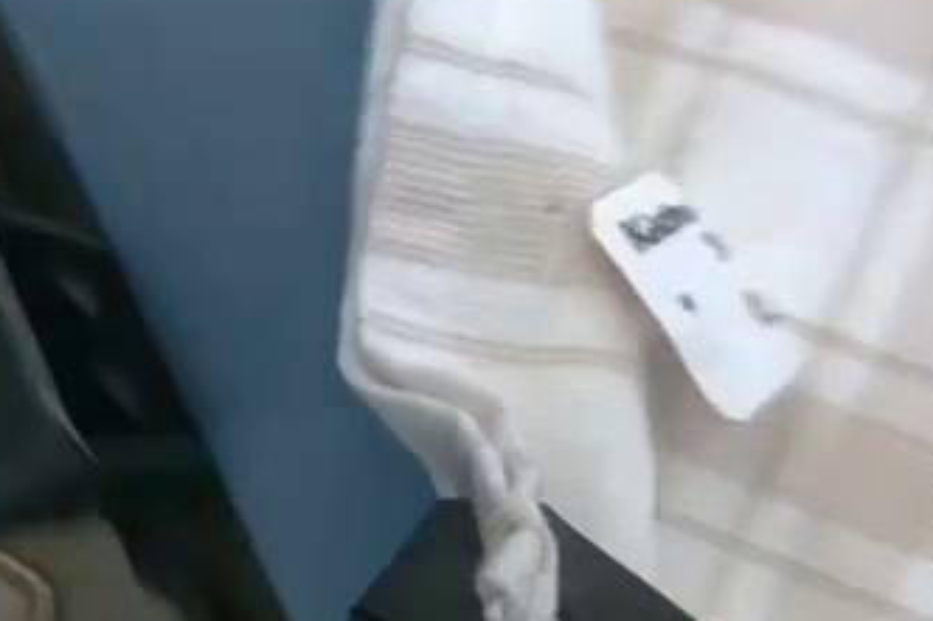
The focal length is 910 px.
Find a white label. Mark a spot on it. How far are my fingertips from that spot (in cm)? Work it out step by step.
Where the fingertips would meet: pixel (504, 535), depth ≈ 10.9 cm
White label: pixel (715, 316), depth ≈ 15.4 cm
Ahead = object depth - fingertip depth = 15.4 - 10.9 = 4.5 cm
Right of the fingertips ≈ 4.0 cm
Down from the fingertips ≈ -2.9 cm
Straight-line distance = √(ahead² + right² + down²) = √(4.5² + 4.0² + (-2.9)²) = 6.7 cm
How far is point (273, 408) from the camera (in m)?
0.18
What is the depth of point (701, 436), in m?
0.16
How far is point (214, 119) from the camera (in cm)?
18.2
